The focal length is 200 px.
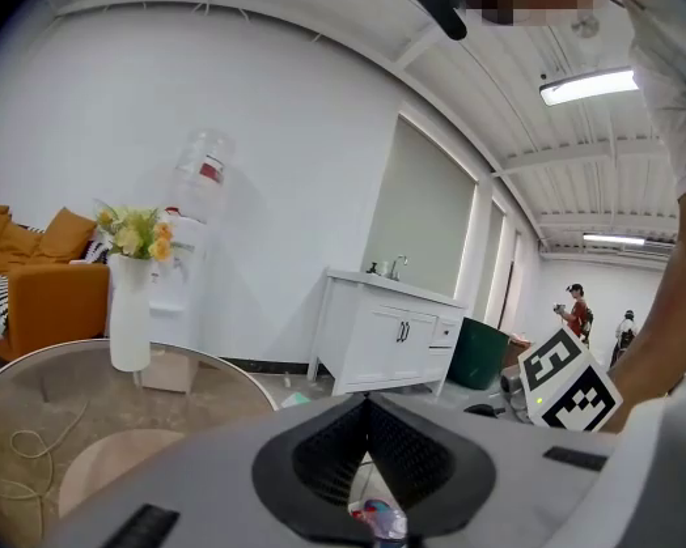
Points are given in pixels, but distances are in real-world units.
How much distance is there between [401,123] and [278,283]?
6.433ft

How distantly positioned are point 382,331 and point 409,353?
28.6 centimetres

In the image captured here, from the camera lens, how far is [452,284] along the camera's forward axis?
2158 mm

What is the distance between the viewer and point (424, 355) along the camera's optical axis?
3.911 feet

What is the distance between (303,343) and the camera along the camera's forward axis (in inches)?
52.92

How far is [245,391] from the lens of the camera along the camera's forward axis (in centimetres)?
41.9

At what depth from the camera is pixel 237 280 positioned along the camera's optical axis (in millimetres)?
1165

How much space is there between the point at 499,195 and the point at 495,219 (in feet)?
1.268

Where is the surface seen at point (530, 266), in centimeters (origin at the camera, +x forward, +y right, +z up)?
(302.7, 380.8, 25.1)

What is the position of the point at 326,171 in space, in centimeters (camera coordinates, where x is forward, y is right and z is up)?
(135.2, -12.5, 73.1)

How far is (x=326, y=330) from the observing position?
127.0 cm

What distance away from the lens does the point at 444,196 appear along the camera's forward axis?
203.1cm

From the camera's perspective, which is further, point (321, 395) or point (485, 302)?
point (485, 302)

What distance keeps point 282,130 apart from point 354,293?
1214mm

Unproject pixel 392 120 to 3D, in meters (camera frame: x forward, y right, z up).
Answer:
(1.559, 0.414, 1.423)

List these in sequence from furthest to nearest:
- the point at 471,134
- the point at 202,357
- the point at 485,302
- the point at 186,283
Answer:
1. the point at 485,302
2. the point at 471,134
3. the point at 186,283
4. the point at 202,357

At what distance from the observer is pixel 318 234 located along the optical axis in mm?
1359

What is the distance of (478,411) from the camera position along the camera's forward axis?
154 millimetres

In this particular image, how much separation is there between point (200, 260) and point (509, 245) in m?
4.064

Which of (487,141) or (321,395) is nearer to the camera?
(321,395)

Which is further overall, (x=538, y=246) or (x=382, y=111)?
(x=538, y=246)

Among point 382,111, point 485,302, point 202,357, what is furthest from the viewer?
point 485,302

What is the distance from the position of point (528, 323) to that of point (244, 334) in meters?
4.983
